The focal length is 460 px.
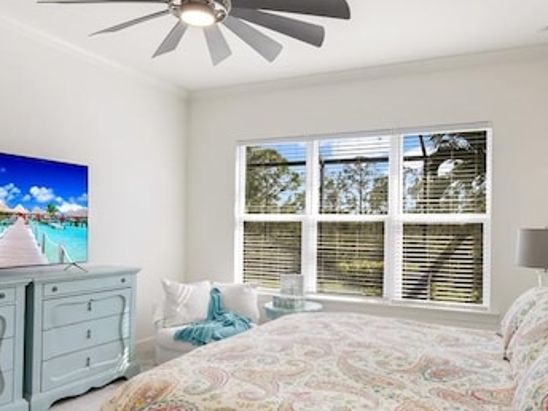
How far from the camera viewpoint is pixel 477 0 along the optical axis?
2.92 meters

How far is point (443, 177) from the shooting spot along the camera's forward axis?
4.00m

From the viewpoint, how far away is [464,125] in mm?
3847

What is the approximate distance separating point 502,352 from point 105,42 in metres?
3.60

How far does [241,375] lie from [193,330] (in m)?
2.00

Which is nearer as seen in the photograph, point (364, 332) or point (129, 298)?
point (364, 332)

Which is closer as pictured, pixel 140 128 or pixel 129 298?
pixel 129 298

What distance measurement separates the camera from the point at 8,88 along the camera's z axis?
3.53m

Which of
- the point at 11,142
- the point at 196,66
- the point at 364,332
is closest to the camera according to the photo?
the point at 364,332

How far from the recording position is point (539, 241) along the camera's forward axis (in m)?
2.83

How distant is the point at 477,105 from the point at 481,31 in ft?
2.20

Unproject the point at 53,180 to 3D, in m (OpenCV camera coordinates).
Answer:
(-1.63, -0.18, 3.55)

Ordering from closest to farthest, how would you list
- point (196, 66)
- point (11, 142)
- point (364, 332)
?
point (364, 332), point (11, 142), point (196, 66)

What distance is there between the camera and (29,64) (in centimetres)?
366

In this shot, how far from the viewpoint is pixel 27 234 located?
3.34 m

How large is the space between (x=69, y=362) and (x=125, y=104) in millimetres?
2355

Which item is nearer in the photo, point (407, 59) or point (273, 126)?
point (407, 59)

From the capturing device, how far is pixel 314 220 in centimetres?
456

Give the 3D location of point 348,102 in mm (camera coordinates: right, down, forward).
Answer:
(714, -965, 4364)

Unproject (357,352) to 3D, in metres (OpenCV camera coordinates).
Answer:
(0.40, 0.70, 2.13)

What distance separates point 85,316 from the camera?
3479 millimetres

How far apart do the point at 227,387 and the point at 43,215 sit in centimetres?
242

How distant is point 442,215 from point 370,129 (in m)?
1.02
